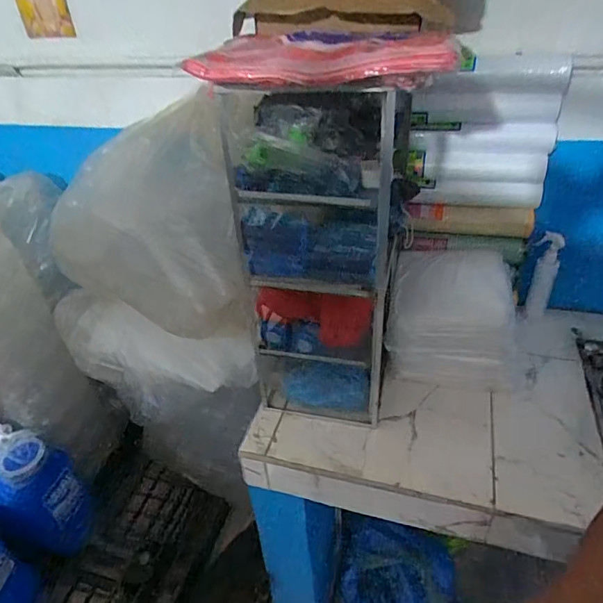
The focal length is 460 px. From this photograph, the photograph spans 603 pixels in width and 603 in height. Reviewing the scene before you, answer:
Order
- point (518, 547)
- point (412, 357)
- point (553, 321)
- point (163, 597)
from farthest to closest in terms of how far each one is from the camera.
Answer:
point (163, 597) > point (553, 321) > point (412, 357) > point (518, 547)

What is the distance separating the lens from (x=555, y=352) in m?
1.077

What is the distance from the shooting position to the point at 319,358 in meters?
0.855

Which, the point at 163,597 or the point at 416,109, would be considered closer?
the point at 416,109

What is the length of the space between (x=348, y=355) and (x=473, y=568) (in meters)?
0.758

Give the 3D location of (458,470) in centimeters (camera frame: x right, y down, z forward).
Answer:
(28.3, 30.5, 83.1)

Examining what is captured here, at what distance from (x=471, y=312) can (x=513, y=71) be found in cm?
55.7

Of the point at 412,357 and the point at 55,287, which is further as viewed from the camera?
the point at 55,287

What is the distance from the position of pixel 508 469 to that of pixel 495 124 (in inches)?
29.37

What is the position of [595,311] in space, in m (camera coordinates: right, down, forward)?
(0.739, 0.025, 1.157)

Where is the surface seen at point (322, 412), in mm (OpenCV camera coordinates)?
(44, 228, 946)

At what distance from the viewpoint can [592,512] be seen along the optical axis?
2.446 ft

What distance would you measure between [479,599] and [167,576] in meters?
0.992

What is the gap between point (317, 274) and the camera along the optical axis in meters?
0.753

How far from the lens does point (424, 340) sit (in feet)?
3.141

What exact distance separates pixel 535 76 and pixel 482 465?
2.707 ft

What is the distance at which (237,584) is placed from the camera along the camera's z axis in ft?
4.795

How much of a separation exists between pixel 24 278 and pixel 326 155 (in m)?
1.081

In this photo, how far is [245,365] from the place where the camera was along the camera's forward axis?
3.048 feet

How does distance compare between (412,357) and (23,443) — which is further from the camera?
(23,443)

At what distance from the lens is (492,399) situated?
0.944m

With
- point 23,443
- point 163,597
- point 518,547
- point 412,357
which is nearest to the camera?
point 518,547

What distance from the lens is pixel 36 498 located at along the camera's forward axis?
1.433m
